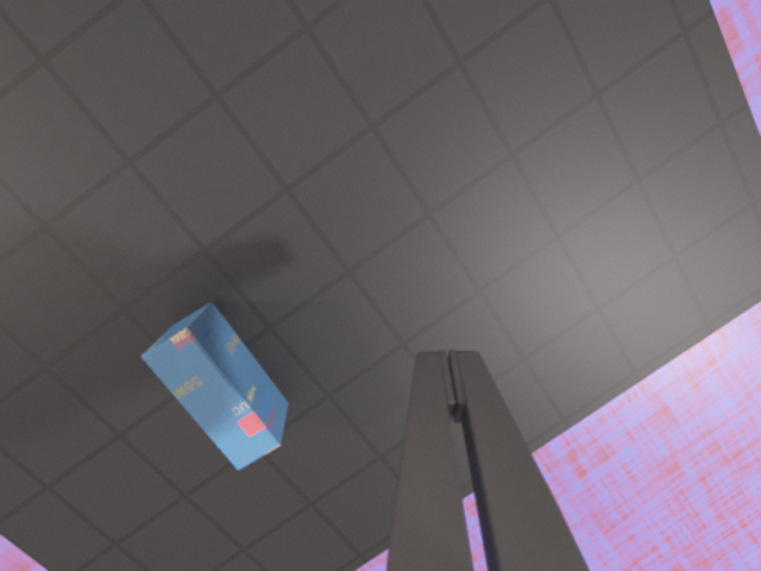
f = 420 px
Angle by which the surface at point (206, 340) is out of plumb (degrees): 1
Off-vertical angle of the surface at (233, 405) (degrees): 90
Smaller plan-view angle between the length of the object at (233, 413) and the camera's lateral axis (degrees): 60
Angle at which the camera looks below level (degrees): 74
